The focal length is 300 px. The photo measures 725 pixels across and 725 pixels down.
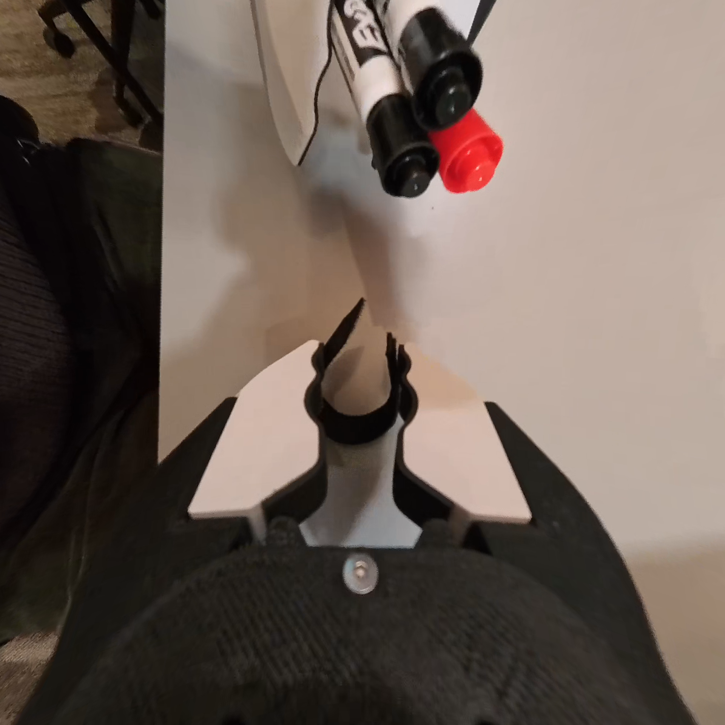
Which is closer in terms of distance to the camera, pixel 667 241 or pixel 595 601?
pixel 595 601

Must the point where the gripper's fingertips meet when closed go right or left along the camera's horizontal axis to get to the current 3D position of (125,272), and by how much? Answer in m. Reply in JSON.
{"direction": "left", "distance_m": 0.206}

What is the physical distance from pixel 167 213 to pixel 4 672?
136.3cm

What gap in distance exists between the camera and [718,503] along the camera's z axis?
16.4 cm

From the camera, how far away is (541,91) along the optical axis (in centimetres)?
19.8

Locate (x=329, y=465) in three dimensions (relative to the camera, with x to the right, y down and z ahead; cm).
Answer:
(-1.8, 5.8, 17.0)

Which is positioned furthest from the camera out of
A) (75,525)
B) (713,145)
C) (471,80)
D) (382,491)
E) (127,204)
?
(127,204)

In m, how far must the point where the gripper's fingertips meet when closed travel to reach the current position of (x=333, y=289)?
0.055

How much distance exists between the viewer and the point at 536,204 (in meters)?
0.188

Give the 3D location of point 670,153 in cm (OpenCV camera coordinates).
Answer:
(19.3, -13.1, 19.1)

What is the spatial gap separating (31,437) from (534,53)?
16.63 inches

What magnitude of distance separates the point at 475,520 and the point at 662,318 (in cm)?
19.9

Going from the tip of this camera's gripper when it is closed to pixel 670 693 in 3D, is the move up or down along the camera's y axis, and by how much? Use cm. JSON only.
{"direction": "down", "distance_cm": 5.3}

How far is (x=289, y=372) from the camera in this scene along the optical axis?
0.107 meters

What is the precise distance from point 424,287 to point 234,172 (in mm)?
141

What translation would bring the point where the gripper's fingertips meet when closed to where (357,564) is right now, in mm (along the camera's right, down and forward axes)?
(-1, 42, -93)

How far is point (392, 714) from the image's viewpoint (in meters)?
0.038

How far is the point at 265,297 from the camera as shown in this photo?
18.3 cm

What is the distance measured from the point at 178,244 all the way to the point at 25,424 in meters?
0.157

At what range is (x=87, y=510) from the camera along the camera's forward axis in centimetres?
22.9

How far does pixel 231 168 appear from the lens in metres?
0.194

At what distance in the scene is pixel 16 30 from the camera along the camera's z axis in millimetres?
1022

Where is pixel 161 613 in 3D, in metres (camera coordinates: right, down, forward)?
(-0.030, 0.037, 0.045)

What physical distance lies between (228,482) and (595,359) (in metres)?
0.198

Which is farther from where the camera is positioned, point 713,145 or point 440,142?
point 713,145

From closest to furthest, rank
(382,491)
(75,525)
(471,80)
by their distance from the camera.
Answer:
1. (471,80)
2. (382,491)
3. (75,525)
